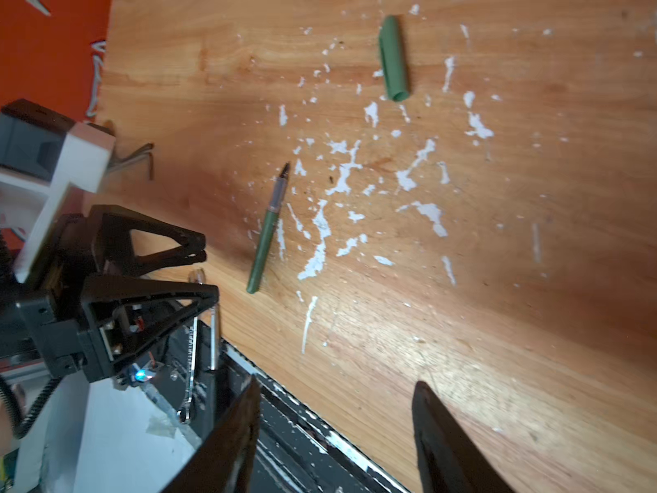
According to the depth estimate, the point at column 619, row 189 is five inches from the camera.
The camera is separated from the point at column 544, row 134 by six inches.
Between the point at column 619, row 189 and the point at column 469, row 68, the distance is four inches.
